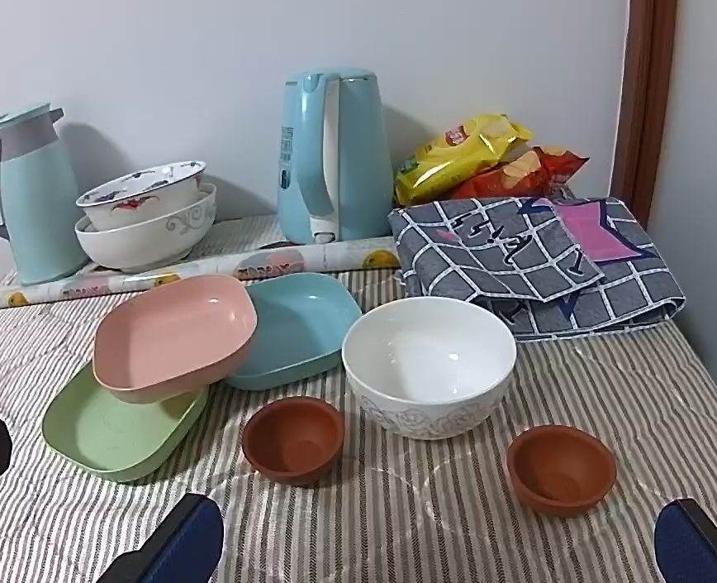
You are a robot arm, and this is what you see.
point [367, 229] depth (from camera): 23.4 in.
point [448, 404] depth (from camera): 11.9 in.
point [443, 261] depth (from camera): 17.9 in.
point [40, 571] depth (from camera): 10.8 in.
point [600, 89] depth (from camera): 25.6 in.
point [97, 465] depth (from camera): 14.0 in.
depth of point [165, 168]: 27.3 in.
